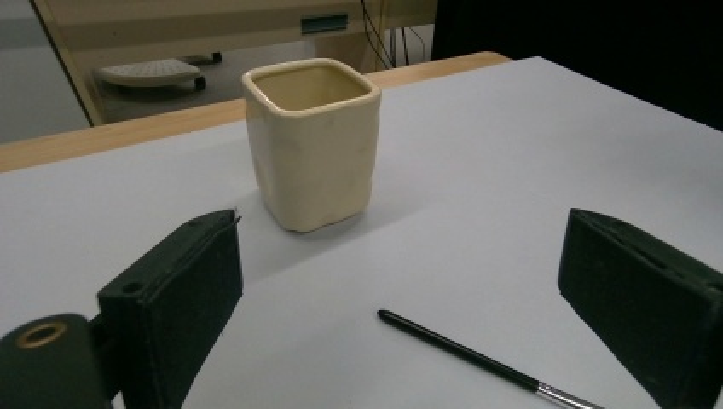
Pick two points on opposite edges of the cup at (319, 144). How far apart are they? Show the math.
Actual size ≈ 12.9 cm
Edges: (305, 59), (332, 222)
Apparent size = √((332 - 305)² + (222 - 59)²) = 165 px
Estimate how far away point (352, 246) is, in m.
0.292
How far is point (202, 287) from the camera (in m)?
0.074
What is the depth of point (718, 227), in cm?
33.5
